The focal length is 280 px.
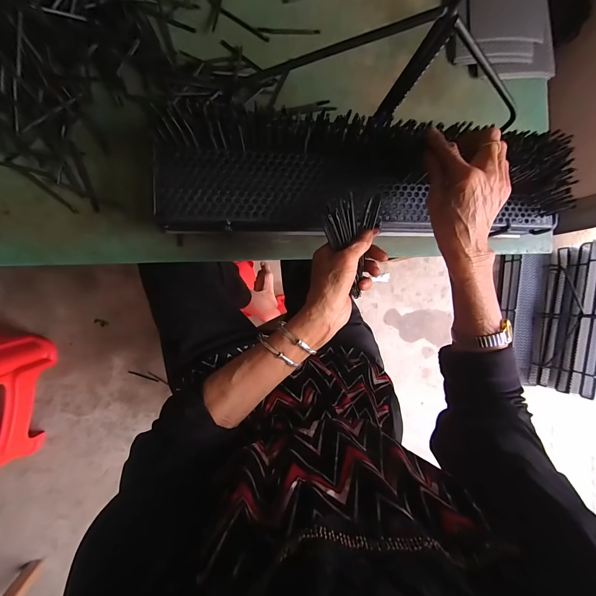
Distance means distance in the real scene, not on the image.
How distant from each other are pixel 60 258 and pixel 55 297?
0.69 meters

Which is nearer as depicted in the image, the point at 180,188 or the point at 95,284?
the point at 180,188

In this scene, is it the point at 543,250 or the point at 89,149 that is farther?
the point at 543,250

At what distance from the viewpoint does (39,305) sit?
0.92m

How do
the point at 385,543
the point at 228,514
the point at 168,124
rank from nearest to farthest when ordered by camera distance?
the point at 385,543
the point at 228,514
the point at 168,124

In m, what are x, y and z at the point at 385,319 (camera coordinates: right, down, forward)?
(0.368, 0.092, 1.159)

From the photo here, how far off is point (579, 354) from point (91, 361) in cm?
181.3

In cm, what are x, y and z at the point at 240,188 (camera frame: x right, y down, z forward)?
(-7.8, -14.7, 37.3)

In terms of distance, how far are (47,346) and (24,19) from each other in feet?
2.95

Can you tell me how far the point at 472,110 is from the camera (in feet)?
1.67

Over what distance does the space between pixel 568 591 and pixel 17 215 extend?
673mm

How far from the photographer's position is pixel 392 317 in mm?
1155

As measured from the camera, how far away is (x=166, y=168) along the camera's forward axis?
0.36 m

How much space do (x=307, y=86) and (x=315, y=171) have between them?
20.1 cm

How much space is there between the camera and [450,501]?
0.24 metres

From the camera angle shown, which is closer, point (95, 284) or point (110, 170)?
point (110, 170)

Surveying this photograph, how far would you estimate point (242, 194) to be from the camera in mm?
373

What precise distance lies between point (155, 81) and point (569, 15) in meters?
1.72

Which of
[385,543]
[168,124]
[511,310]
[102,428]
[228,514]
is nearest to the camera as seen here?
[385,543]

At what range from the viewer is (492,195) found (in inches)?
11.58

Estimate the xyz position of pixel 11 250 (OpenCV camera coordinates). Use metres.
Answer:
(-0.419, -0.070, 0.405)

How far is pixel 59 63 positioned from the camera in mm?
382

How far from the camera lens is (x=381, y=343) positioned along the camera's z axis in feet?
3.84
